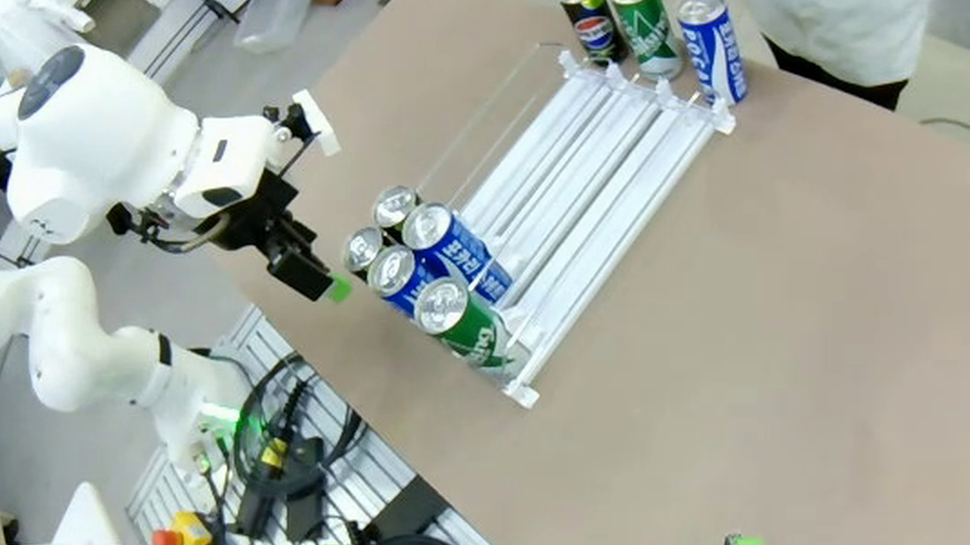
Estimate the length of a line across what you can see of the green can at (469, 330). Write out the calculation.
Physical size ≈ 5.1 cm
Endpoints: (453, 350), (491, 306)
Apparent size = √((491 − 453)² + (350 − 306)²) = 58 px
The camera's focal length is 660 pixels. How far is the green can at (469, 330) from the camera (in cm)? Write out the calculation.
Distance from the camera = focal length × physical size / apparent size = 660 × 5.1 / 58 = 58.0 cm
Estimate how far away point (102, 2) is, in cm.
299.2
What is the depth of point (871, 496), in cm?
49.8
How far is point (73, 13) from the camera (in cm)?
248.1
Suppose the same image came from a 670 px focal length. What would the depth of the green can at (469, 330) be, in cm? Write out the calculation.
Distance from the camera = focal length × physical size / apparent size = 670 × 5.1 / 58 = 58.9 cm
